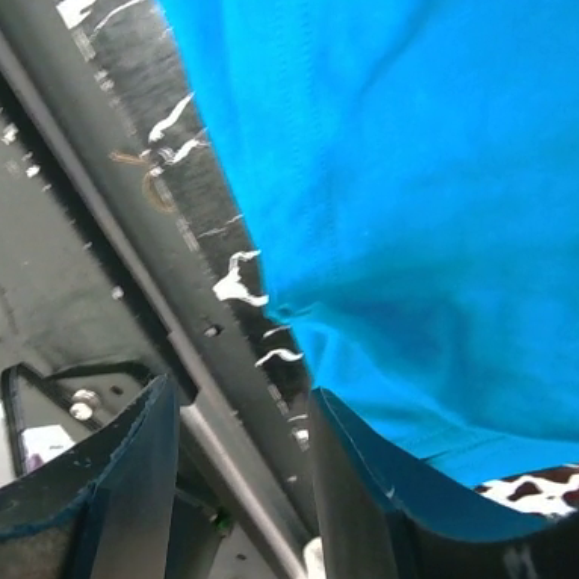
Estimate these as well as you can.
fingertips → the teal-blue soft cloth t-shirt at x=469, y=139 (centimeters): 9.2
